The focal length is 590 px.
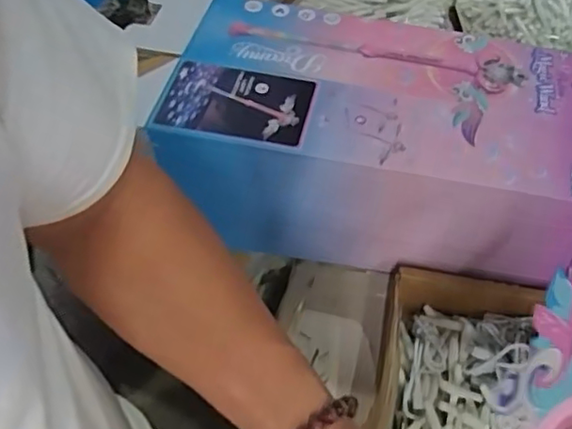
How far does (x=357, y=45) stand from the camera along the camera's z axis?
601 millimetres

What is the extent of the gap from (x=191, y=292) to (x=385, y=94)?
0.965 feet

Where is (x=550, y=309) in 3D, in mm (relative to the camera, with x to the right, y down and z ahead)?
(160, 58, 343)

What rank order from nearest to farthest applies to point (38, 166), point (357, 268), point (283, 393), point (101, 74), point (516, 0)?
point (38, 166), point (101, 74), point (283, 393), point (357, 268), point (516, 0)

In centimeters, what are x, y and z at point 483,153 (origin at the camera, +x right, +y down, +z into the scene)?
(18.4, -5.6, 52.3)

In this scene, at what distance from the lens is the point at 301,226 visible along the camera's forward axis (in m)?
0.63

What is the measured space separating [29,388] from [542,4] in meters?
0.74

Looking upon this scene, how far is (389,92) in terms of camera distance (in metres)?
0.57

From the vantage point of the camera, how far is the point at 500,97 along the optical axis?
559 mm

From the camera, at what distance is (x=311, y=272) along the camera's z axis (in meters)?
0.67

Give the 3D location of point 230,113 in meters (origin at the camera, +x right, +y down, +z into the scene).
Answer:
(-0.049, -0.096, 0.563)

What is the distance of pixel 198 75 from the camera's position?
0.59 m

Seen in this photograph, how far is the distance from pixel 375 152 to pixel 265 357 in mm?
231

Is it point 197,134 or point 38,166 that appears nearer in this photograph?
point 38,166

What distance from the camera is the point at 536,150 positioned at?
1.710 ft

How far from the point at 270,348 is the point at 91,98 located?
172mm

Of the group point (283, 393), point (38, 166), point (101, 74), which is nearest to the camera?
point (38, 166)

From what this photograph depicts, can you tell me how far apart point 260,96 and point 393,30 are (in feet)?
0.56

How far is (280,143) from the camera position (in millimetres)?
538

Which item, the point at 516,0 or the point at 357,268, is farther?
the point at 516,0

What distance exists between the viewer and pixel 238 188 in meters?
0.60

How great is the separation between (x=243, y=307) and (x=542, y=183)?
0.30m

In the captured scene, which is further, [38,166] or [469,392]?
[469,392]
